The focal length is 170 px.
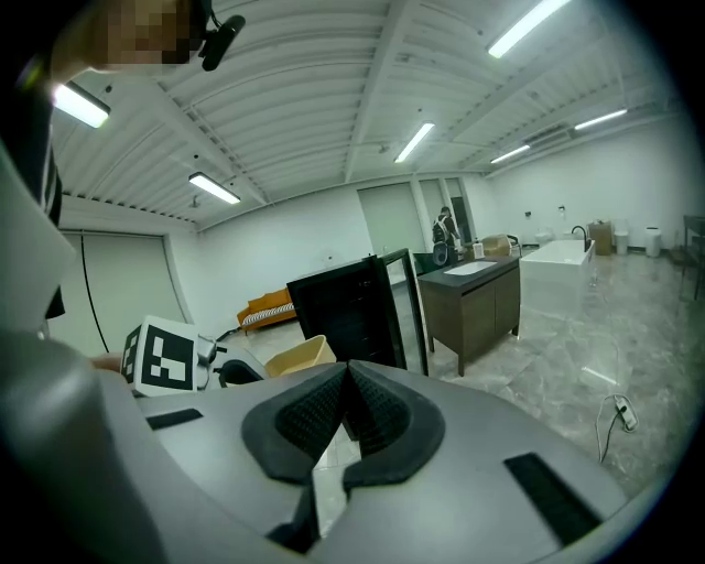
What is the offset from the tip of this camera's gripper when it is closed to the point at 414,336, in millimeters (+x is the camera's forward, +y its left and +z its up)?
(874, -408, -306)

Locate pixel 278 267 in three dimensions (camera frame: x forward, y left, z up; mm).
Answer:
(3713, 1702, 289)

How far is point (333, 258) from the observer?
3.863 meters

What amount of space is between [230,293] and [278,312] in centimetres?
150.9

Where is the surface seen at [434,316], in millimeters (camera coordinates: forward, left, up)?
(1290, -699, -311)

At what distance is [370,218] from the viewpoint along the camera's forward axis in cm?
395.0

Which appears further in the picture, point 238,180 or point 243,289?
point 243,289

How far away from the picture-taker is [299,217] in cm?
366.9

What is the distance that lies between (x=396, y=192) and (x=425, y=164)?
1.014 meters

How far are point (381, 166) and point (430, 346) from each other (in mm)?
3939

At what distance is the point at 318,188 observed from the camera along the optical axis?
11.665ft

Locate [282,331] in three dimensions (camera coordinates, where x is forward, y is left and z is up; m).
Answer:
(3.100, 1.357, -1.025)

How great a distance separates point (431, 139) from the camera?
250.0 cm

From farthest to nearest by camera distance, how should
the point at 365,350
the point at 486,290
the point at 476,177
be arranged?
the point at 476,177 → the point at 486,290 → the point at 365,350

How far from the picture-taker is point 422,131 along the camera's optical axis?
1842mm

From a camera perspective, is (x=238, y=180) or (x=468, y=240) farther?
(x=468, y=240)

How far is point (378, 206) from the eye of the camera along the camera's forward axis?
395.1 cm

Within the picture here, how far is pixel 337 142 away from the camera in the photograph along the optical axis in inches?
90.55

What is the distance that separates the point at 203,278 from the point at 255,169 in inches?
114.26

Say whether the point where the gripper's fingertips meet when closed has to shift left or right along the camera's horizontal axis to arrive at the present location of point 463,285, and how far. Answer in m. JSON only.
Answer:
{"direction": "right", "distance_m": 0.720}

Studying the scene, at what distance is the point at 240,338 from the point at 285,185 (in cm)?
355.1

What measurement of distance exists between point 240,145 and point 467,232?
5831mm

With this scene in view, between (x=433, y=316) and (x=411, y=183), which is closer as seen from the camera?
(x=433, y=316)

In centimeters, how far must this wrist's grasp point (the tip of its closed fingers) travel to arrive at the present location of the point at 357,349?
75.4

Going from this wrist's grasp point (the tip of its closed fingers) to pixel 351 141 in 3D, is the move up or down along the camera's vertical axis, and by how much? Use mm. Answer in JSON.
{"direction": "up", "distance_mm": 2308}

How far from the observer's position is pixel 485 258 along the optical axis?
1314 mm

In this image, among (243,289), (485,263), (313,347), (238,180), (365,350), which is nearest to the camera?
(313,347)
